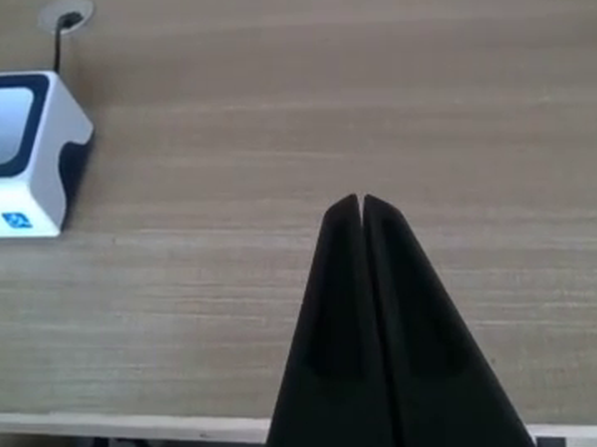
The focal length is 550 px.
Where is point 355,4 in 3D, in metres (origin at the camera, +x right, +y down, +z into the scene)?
(0.059, -0.223, 0.558)

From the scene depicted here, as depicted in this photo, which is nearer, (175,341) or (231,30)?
(175,341)

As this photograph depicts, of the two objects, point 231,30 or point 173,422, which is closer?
point 173,422

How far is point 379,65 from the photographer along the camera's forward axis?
0.499 m

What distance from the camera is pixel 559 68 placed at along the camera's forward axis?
477 millimetres

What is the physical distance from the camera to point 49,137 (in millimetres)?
407

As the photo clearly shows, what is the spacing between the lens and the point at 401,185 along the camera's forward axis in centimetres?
42.0

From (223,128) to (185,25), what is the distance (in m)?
0.159

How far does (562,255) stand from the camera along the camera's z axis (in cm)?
37.7

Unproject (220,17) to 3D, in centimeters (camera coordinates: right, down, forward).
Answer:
(-7.9, -21.1, 56.3)

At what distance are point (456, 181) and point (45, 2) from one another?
19.17 inches

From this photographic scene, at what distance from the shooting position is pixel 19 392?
1.161 ft

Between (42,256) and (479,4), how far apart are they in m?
0.463

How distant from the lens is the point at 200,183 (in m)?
0.438

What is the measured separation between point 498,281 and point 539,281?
1.11 inches

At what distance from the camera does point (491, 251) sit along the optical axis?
38.3 centimetres

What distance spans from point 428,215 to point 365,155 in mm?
74

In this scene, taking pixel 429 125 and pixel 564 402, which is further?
pixel 429 125

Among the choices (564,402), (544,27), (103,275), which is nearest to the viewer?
(564,402)

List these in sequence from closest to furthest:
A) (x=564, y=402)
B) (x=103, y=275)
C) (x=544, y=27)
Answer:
(x=564, y=402) < (x=103, y=275) < (x=544, y=27)

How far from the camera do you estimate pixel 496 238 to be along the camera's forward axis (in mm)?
388

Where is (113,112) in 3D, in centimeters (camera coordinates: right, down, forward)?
(-16.4, -9.9, 49.3)

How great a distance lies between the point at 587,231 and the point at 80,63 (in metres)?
0.475
